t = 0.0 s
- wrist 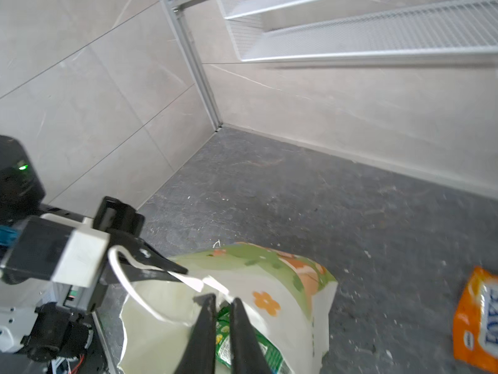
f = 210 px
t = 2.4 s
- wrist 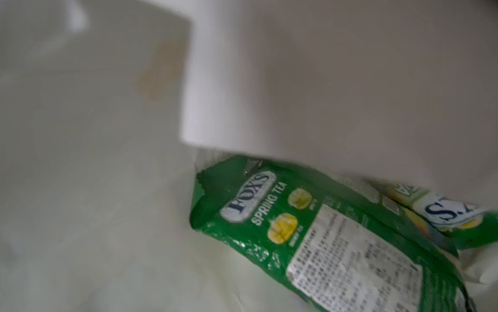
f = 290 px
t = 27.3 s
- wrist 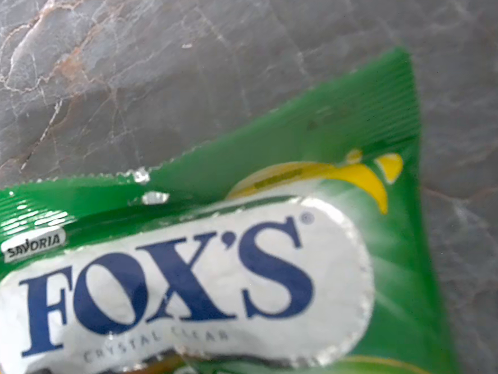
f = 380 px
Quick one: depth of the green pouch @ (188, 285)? The depth is 8.1 centimeters.
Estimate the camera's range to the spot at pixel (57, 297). Depth: 8.2 centimeters.
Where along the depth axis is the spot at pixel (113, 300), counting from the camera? Close to 8.1 centimeters.
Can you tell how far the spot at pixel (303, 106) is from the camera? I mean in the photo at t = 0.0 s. Depth: 61.4 centimeters.
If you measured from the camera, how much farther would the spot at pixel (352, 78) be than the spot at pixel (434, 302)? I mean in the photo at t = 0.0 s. I'd say 11.5 centimeters.
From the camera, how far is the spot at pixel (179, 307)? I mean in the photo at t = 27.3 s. 8.1 centimeters.
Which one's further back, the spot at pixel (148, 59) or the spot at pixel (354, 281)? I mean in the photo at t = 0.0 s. The spot at pixel (148, 59), by depth.
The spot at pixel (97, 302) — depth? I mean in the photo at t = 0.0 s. 17.8 centimeters, roughly.
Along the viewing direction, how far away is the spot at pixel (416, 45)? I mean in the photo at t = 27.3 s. About 11.1 centimeters from the camera.
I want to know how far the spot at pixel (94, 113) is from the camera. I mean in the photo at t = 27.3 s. 13.0 centimeters, roughly.
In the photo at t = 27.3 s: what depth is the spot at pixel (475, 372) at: About 10.9 centimeters from the camera.
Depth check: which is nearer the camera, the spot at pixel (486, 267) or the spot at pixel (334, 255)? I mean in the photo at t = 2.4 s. The nearer one is the spot at pixel (334, 255).
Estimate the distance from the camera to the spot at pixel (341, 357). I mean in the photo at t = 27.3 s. Depth: 8.1 centimeters.
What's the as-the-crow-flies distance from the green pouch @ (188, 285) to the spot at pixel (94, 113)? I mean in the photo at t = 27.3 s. Somewhere around 8.0 centimeters.
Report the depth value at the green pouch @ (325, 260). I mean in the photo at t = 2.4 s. About 12.6 centimeters.
